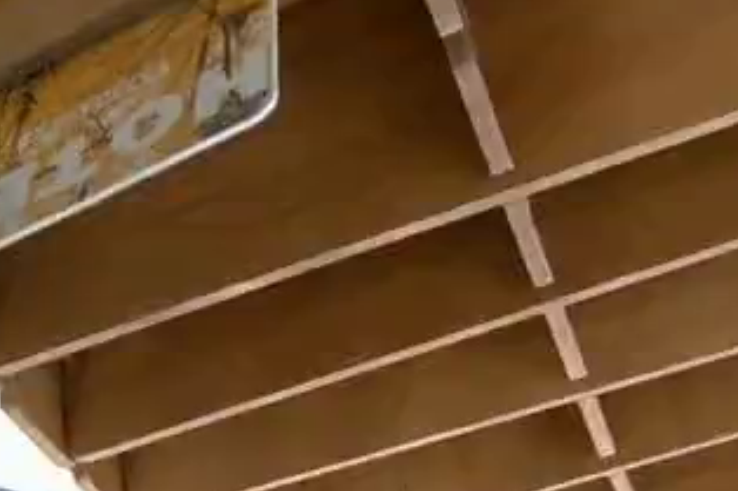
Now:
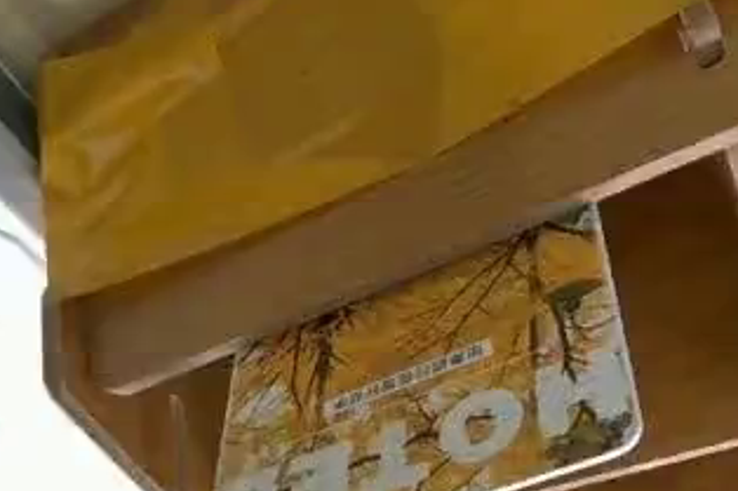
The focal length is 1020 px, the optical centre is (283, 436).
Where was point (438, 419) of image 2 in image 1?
[112, 129]
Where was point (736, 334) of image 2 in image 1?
[438, 123]
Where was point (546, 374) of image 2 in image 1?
[207, 77]
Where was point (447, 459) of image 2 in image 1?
[113, 154]
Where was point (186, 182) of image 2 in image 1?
out of view
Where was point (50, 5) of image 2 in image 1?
out of view
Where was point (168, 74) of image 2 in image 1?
out of view
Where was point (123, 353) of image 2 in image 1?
out of view
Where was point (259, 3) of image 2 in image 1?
out of view
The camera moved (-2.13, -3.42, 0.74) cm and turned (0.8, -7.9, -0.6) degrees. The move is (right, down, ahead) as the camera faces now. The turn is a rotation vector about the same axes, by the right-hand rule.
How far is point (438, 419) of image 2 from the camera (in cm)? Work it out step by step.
Match in image 1: (112, 129)
Lens distortion: small
Corrected for the turn = (112, 129) rotated by (-0.8, 7.9, 0.6) degrees = (258, 147)
Disparity in y = 147 - 419 = -272 px
Pixels from centre = 147 - 436 = -289 px
Depth = (focal length * move down - pixels from centre * move ahead) / disparity = (1020 * (-3.42) - (-289) * 0.74) / (-272) = (-3488.4 - (-213.86)) / (-272) = -3274.54 / (-272) = 12.0 cm
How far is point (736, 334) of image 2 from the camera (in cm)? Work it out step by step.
Match in image 1: (438, 123)
Lens distortion: small
Corrected for the turn = (438, 123) rotated by (-0.8, 7.9, 0.6) degrees = (588, 131)
Disparity in y = 131 - 334 = -203 px
Pixels from centre = 131 - 436 = -305 px
Depth = (focal length * move down - pixels from centre * move ahead) / disparity = (1020 * (-3.42) - (-305) * 0.74) / (-203) = (-3488.4 - (-225.7)) / (-203) = -3262.7 / (-203) = 16.1 cm
